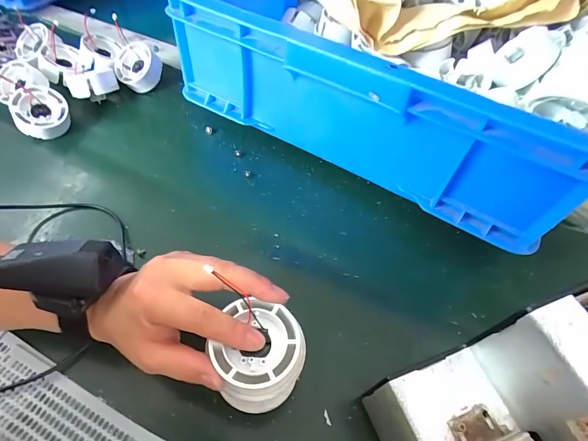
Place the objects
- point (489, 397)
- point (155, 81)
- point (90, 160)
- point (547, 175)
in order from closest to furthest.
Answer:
point (489, 397) → point (547, 175) → point (90, 160) → point (155, 81)

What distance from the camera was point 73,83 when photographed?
0.42 m

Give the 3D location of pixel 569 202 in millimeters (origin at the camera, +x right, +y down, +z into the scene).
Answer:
(200, -13, 263)

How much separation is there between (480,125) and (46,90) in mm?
441

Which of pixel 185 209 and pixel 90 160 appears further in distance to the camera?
pixel 90 160

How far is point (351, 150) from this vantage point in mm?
349

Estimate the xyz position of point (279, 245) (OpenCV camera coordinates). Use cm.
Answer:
(-1.5, 2.4, 34.2)

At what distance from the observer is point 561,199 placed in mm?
266

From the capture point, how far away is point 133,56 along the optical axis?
436 millimetres

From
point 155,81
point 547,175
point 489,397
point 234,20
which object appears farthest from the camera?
point 155,81

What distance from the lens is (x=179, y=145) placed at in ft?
1.35

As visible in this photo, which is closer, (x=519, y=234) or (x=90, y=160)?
(x=519, y=234)

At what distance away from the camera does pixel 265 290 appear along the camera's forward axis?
216 mm

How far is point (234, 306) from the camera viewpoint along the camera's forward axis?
8.54 inches

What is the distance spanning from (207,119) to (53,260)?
262 mm

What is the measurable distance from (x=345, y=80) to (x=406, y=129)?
6.5cm

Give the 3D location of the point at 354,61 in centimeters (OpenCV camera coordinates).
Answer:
(4.5, -11.9, 26.6)

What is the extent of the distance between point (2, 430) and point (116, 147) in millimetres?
293

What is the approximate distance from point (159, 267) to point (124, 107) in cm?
32.6

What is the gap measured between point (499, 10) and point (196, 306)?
391 millimetres

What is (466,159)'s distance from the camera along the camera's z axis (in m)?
0.29

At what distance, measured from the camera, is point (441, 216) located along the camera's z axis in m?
0.33

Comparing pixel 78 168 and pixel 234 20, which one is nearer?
pixel 234 20
